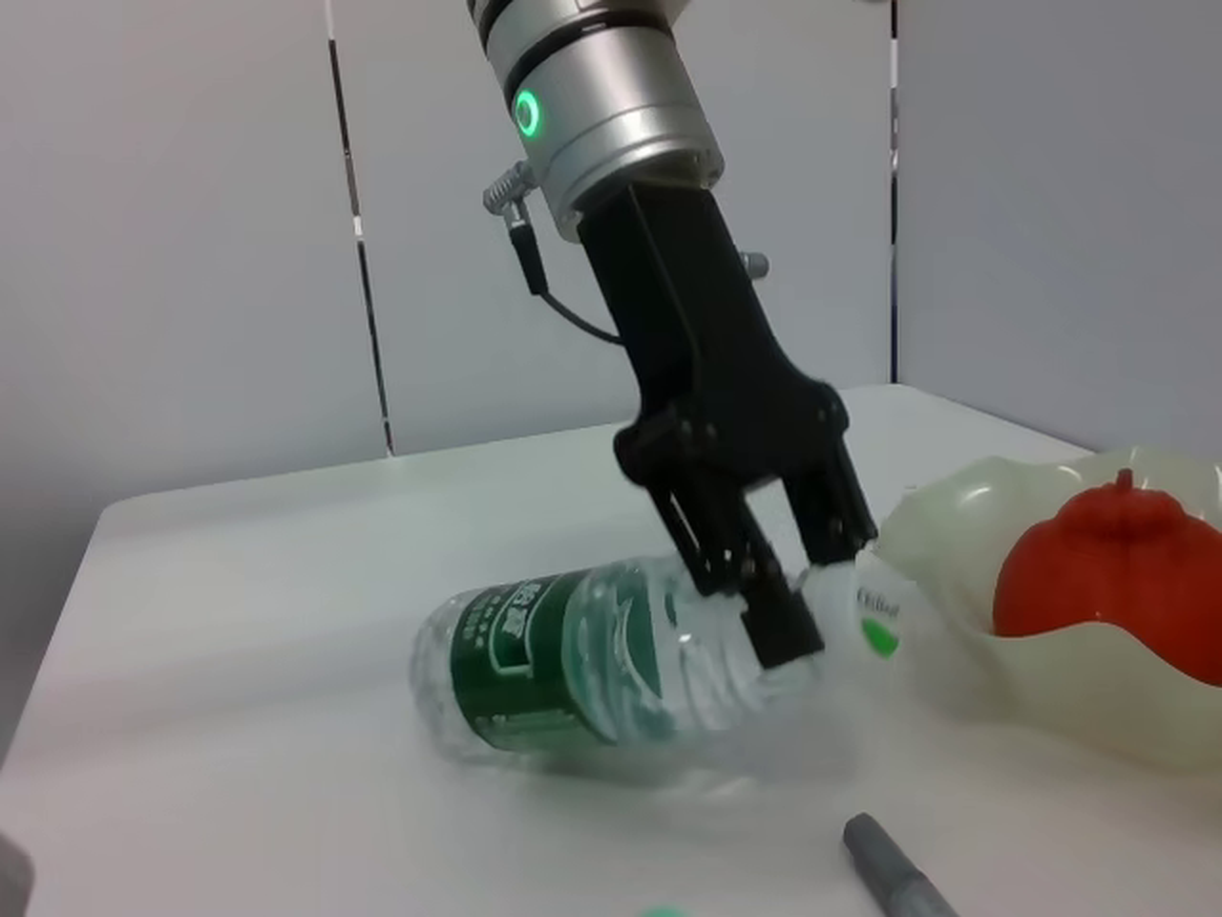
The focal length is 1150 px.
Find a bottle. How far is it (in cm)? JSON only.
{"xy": [613, 654], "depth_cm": 34.7}
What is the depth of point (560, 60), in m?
0.351
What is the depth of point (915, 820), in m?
0.370
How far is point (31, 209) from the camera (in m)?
0.750
